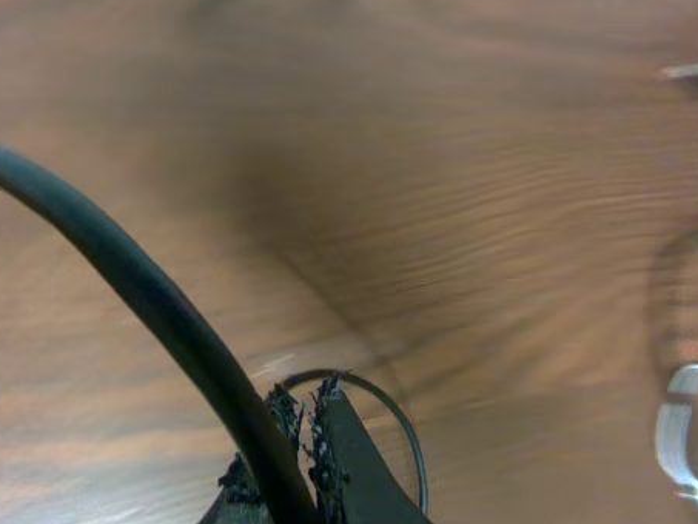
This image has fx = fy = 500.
### What's the range from the camera to the spot at pixel (392, 83)?
A: 17.3 centimeters B: 35.2 centimeters C: 71.3 centimeters D: 8.5 centimeters
B

### What's the range from the camera to the spot at pixel (325, 176)?
A: 32.0 centimeters B: 18.2 centimeters C: 56.2 centimeters D: 10.4 centimeters
A

### What's the range from the camera to the spot at pixel (133, 372)?
A: 25.7 centimeters B: 47.5 centimeters C: 87.6 centimeters D: 161.7 centimeters
A

### What's the range from the camera to the spot at pixel (666, 159)?
A: 26.5 centimeters B: 16.5 centimeters C: 42.4 centimeters D: 67.9 centimeters
C

### What's the range from the camera to the spot at pixel (319, 473)?
A: 7.0 centimeters B: 33.5 centimeters C: 15.3 centimeters
A

### What's the range from the camera to the spot at pixel (521, 100)?
A: 5.1 centimeters B: 38.8 centimeters C: 19.6 centimeters D: 10.0 centimeters
B

